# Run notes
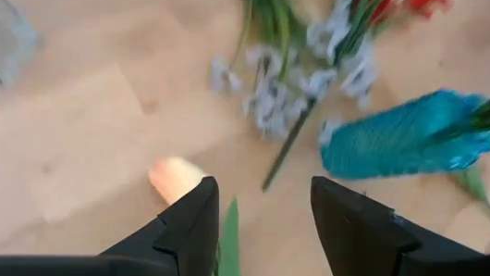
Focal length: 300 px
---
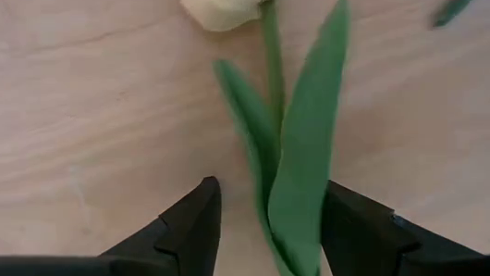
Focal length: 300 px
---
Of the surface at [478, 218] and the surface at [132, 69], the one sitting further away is the surface at [478, 218].
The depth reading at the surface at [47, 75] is 3.8 inches.
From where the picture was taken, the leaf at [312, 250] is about 4.2 inches away.
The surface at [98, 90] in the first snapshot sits 9.5 inches from the camera.
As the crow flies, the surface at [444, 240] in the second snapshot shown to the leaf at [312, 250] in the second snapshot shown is 2.0 inches.
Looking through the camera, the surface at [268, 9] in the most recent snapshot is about 3.9 inches away.
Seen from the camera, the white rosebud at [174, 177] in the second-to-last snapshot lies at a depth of 9.2 inches.
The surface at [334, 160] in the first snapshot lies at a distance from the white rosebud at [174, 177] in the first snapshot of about 5.8 inches.
